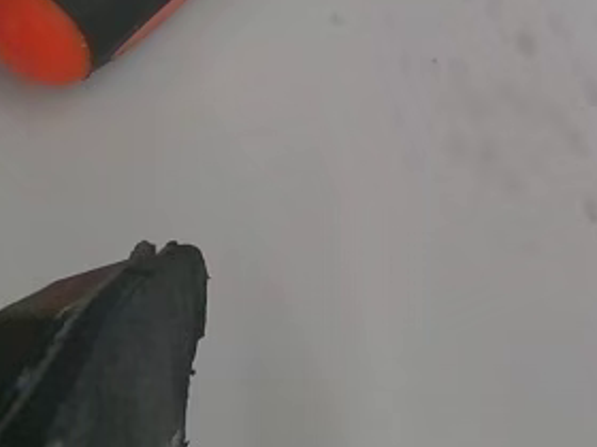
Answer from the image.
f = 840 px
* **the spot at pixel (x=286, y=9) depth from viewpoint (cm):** 19.5
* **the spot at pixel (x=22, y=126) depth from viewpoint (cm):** 16.5
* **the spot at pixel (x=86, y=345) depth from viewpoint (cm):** 7.2
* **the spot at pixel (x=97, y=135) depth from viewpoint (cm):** 17.0
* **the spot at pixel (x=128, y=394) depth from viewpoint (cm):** 8.0
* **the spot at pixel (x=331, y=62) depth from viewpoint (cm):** 19.6
